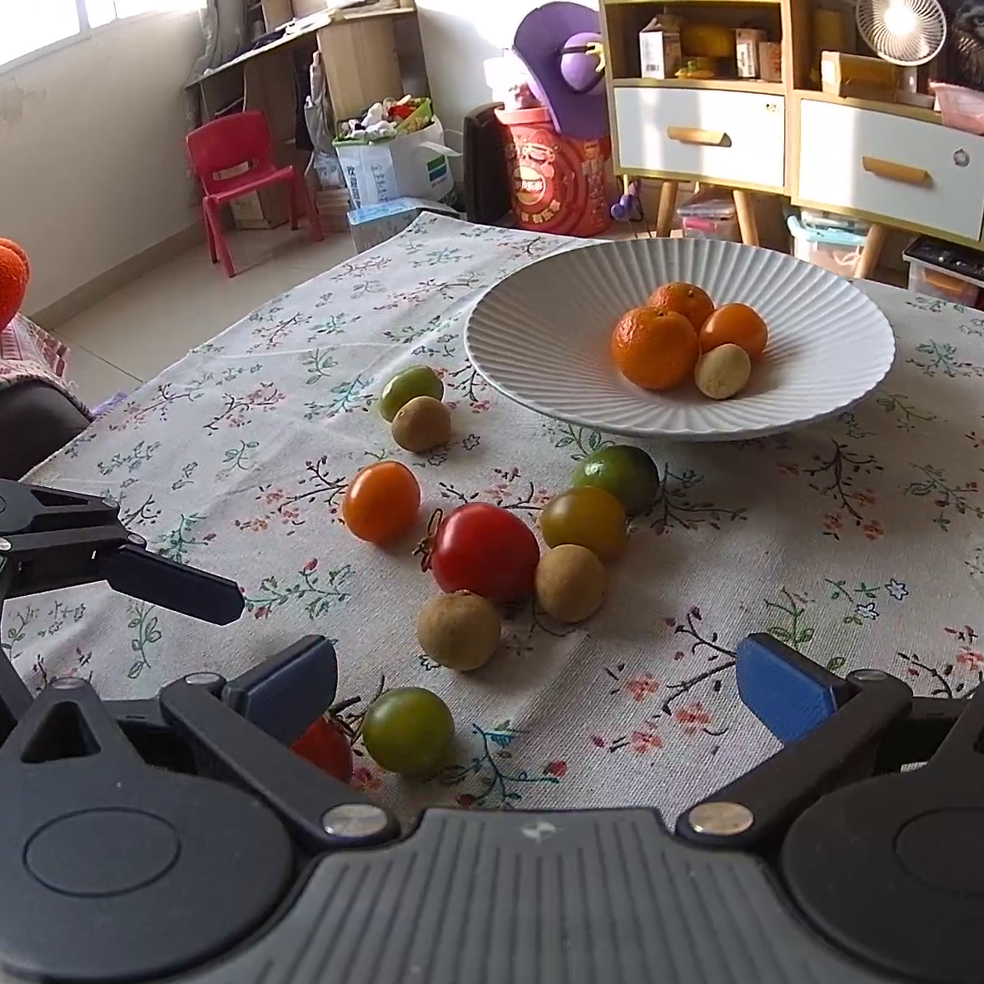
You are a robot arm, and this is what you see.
Say which is nearer to the lens: the green tomato near (409, 723) or the small fan near (917, 32).
=> Pretty sure it's the green tomato.
Edge to edge, how wide is the mandarin near (654, 344)?
=> That'd be about 4.2 cm.
Which of the green fruit near (626, 472) or the mandarin near (654, 344) is the shorter distance from the camera?
=> I'd say the green fruit.
